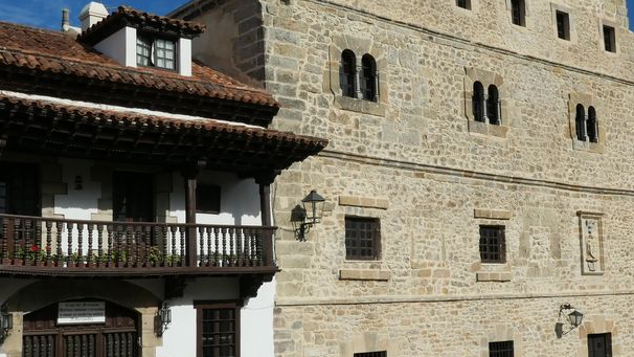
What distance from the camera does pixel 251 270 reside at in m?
15.0

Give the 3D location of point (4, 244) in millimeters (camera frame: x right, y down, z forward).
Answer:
(-4734, 1009, 12954)

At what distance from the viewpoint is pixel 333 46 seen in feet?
58.7

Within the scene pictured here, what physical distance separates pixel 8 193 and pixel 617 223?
16603 mm

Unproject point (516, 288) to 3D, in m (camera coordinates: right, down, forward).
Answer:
(4.98, 2.74, 20.44)

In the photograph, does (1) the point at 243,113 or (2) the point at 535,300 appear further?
(2) the point at 535,300

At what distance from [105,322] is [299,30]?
708 centimetres

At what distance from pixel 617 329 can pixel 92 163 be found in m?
15.4

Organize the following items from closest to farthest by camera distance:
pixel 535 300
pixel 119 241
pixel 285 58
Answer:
pixel 119 241 < pixel 285 58 < pixel 535 300

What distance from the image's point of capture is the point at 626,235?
23500 mm

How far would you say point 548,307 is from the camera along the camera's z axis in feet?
69.1

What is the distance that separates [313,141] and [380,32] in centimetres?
443

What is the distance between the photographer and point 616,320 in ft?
74.7

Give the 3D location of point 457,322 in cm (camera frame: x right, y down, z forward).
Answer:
(327, 335, 1906)

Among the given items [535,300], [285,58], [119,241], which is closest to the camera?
[119,241]

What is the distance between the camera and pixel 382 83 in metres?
18.6

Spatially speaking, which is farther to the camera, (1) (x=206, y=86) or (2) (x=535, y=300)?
(2) (x=535, y=300)

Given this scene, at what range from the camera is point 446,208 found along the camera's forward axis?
63.4 ft

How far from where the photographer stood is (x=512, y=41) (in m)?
21.5

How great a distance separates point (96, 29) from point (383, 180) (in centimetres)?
666

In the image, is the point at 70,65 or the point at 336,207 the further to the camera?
the point at 336,207

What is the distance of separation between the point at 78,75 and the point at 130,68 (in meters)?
1.45

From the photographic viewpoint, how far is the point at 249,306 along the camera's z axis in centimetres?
1593
